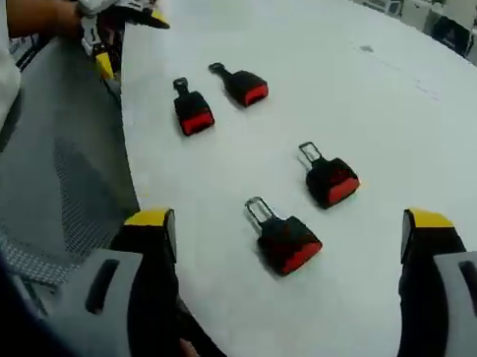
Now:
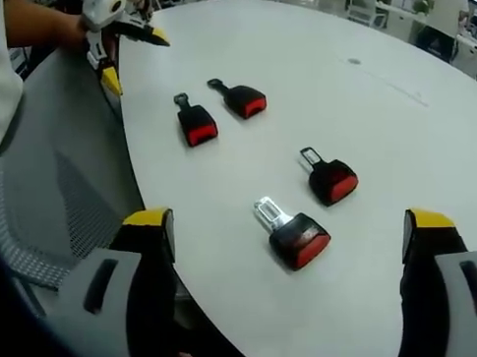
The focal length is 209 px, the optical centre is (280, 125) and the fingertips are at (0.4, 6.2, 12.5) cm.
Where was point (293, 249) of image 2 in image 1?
[281, 255]
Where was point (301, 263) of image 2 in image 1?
[289, 269]
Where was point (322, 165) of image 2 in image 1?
[321, 163]
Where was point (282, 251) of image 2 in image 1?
[271, 256]
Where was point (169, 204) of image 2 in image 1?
[166, 201]
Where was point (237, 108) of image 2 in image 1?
[237, 95]
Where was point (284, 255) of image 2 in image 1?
[272, 260]
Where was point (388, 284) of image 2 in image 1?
[385, 293]
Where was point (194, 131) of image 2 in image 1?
[189, 119]
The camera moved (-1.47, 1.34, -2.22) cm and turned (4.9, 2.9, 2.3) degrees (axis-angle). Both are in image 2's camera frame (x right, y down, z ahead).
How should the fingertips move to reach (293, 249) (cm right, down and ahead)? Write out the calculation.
In image 1: (281, 255)
Lens distortion: too large to triangulate
Depth ≈ 18.1 cm
Right of the camera ≈ 1.3 cm
Down from the camera ≈ 12.3 cm
Offset = (right, down, depth) - fingertips = (1.3, 12.3, 18.1) - (0.4, 6.2, 12.5) = (0.9, 6.1, 5.6) cm
Between the fingers? no
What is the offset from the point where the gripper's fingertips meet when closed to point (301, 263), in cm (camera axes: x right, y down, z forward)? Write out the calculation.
In image 1: (289, 269)
Lens distortion: too large to triangulate
Depth ≈ 17.8 cm
Right of the camera ≈ 2.1 cm
Down from the camera ≈ 13.9 cm
Offset = (right, down, depth) - fingertips = (2.1, 13.9, 17.8) - (0.4, 6.2, 12.5) = (1.7, 7.7, 5.3) cm
Between the fingers? no
